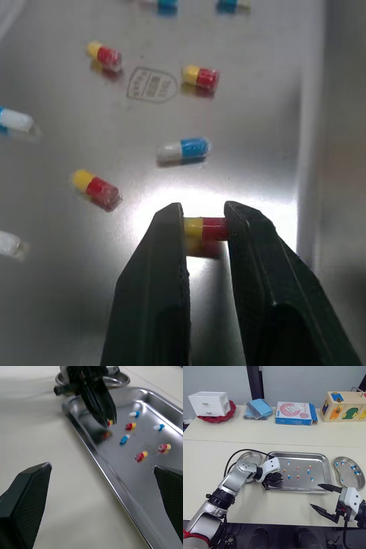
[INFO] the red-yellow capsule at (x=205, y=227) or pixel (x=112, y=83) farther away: Pixel (x=112, y=83)
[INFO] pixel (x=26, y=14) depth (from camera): 0.160 meters
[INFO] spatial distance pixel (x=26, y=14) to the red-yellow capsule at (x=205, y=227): 0.152 meters
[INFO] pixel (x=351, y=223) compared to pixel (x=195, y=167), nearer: Pixel (x=351, y=223)
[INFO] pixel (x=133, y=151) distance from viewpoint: 0.126 meters
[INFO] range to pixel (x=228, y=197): 0.119 meters
